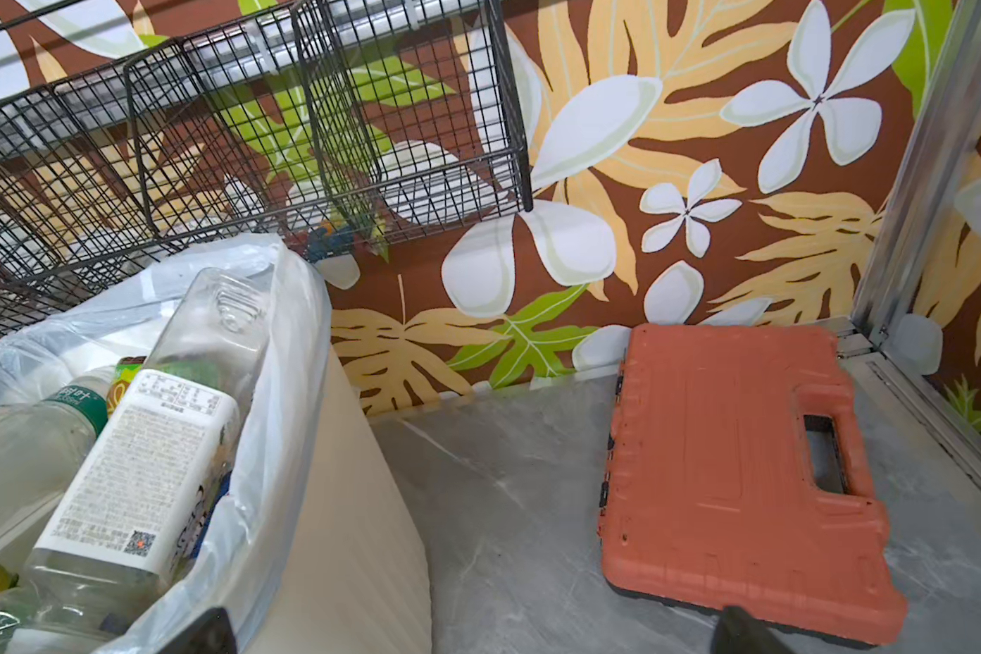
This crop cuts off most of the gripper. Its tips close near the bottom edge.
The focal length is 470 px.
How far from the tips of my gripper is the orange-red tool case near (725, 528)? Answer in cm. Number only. 33.1
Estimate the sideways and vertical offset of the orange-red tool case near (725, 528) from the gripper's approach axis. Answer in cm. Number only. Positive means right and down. [19.2, 17.4]
